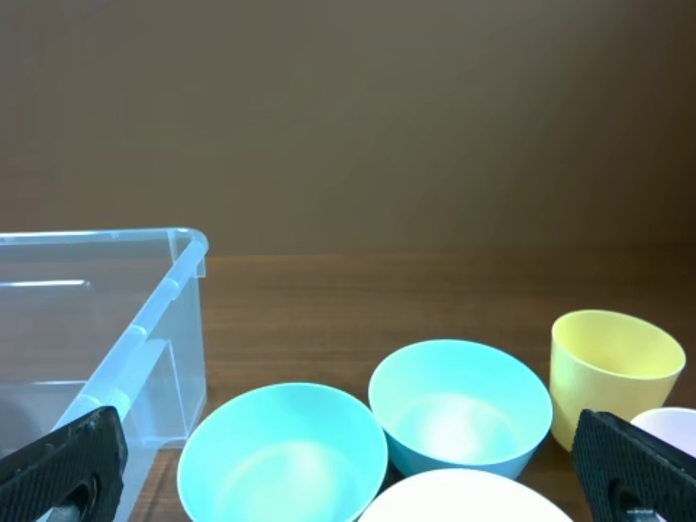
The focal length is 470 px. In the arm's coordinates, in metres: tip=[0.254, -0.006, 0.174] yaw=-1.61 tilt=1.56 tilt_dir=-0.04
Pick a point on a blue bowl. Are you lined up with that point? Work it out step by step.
Blue bowl: pixel (283, 461)
Going straight down, the gripper lands: below the image
Error right in the image ~ -0.055 m
Error up in the image ~ 0.158 m
Image right, in the arm's axes = (cos(yaw), sin(yaw)) = (cos(-1.61), sin(-1.61)) = (-0.039, -0.999)
Image up, in the arm's axes = (-sin(yaw), cos(yaw)) = (0.999, -0.039)
Move = error right * image right + error up * image up = -0.055 * (-0.039, -0.999) + 0.158 * (0.999, -0.039) = (0.160, 0.049) m
Goal = tip + move = (0.254, -0.006) + (0.160, 0.049) = (0.414, 0.043) m
Length of the move = sqrt(0.160**2 + 0.049**2) = 0.167 m
Lined up (within 0.02 m)? 0.167 >= 0.02, so no
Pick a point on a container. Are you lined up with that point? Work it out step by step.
Container: pixel (64, 309)
Going straight down, the gripper lands: below the image
Error right in the image ~ -0.232 m
Error up in the image ~ 0.238 m
Image right, in the arm's axes = (cos(yaw), sin(yaw)) = (cos(-1.61), sin(-1.61)) = (-0.039, -0.999)
Image up, in the arm's axes = (-sin(yaw), cos(yaw)) = (0.999, -0.039)
Move = error right * image right + error up * image up = -0.232 * (-0.039, -0.999) + 0.238 * (0.999, -0.039) = (0.247, 0.222) m
Goal = tip + move = (0.254, -0.006) + (0.247, 0.222) = (0.501, 0.216) m
Length of the move = sqrt(0.247**2 + 0.222**2) = 0.332 m
Lined up (within 0.02 m)? 0.332 >= 0.02, so no
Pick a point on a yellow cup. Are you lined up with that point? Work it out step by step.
Yellow cup: pixel (618, 357)
Going straight down, the gripper lands: below the image
Error right in the image ~ 0.183 m
Error up in the image ~ 0.205 m
Image right, in the arm's axes = (cos(yaw), sin(yaw)) = (cos(-1.61), sin(-1.61)) = (-0.039, -0.999)
Image up, in the arm's axes = (-sin(yaw), cos(yaw)) = (0.999, -0.039)
Move = error right * image right + error up * image up = 0.183 * (-0.039, -0.999) + 0.205 * (0.999, -0.039) = (0.198, -0.191) m
Goal = tip + move = (0.254, -0.006) + (0.198, -0.191) = (0.452, -0.197) m
Length of the move = sqrt(0.198**2 + (-0.191)**2) = 0.275 m
Lined up (within 0.02 m)? 0.275 >= 0.02, so no
